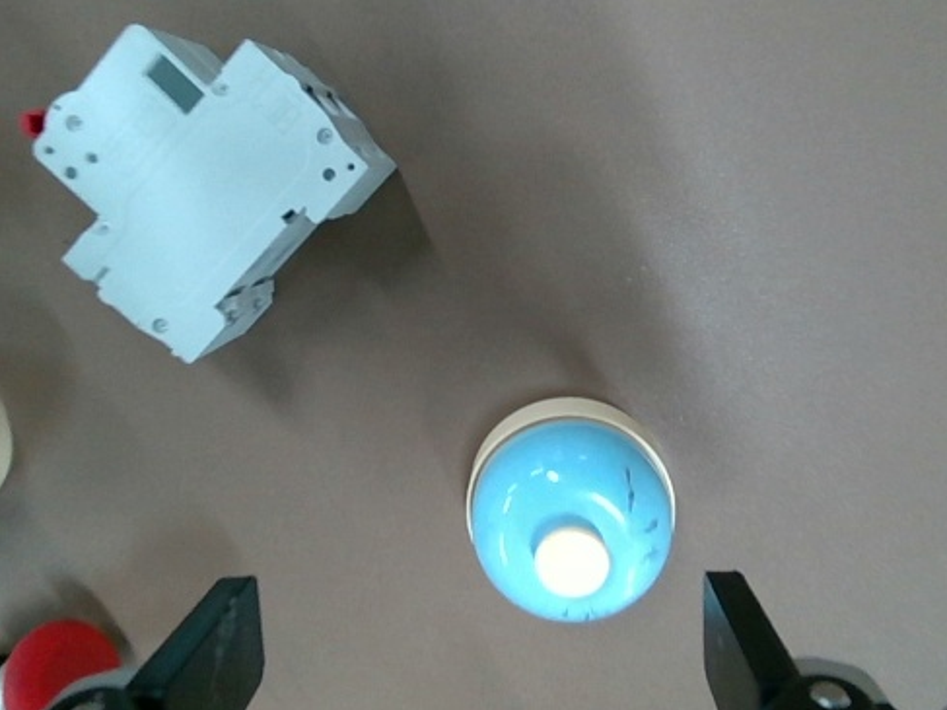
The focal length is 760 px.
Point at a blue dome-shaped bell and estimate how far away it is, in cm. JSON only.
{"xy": [570, 516], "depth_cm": 20.2}
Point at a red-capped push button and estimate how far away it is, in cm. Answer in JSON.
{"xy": [49, 670], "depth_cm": 22.6}
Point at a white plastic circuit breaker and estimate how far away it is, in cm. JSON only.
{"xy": [209, 189], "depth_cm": 18.9}
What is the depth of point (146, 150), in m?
0.188
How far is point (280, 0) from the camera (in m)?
0.212
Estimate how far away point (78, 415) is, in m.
0.240
